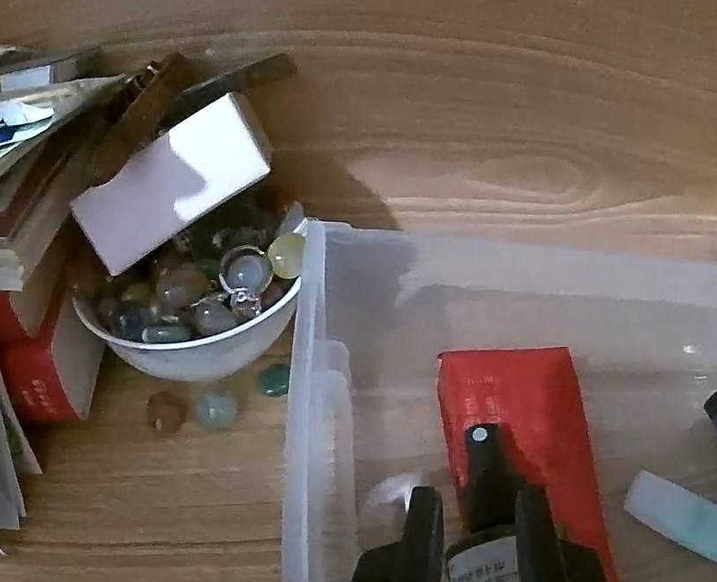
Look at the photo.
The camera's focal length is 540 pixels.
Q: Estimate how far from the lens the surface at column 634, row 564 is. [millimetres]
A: approximately 171 mm
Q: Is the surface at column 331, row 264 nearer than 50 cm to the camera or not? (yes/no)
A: yes
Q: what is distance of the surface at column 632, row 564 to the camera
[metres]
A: approximately 0.171 m
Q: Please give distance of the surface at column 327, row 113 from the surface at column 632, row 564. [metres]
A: approximately 0.242 m
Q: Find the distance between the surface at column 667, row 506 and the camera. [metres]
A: approximately 0.173 m
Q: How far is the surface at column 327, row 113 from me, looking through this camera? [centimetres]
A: approximately 25.2 cm
